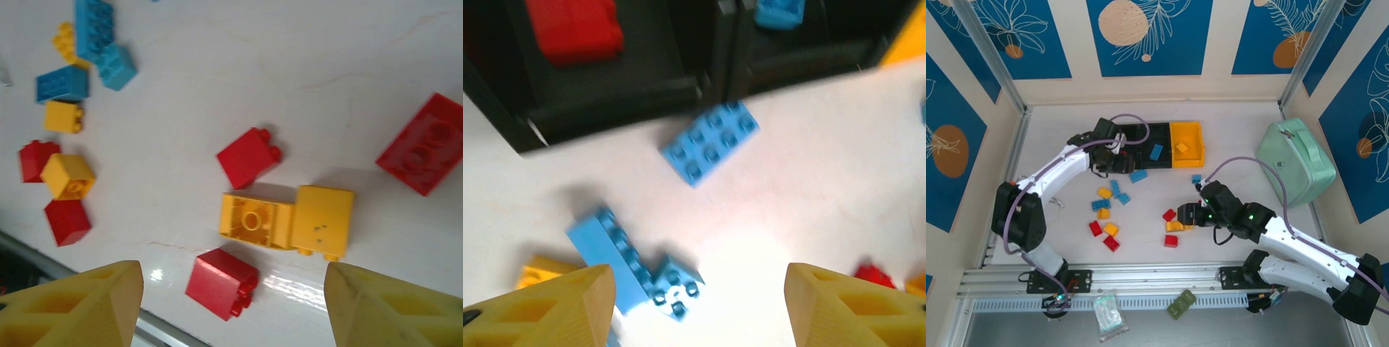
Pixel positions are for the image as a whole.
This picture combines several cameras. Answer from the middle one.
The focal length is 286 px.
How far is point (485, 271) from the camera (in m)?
0.181
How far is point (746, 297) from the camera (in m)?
0.227
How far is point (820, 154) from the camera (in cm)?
23.3
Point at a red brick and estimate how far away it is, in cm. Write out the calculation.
Position in the image: (572, 29)
Endpoints: (533, 32), (622, 32)
Size in the image = 622 - 533 = 89 px
True size ~ 4.6 cm
Distance from the camera = focal length * true size / size in the image = 286 * 4.6 / 89 = 14.8 cm
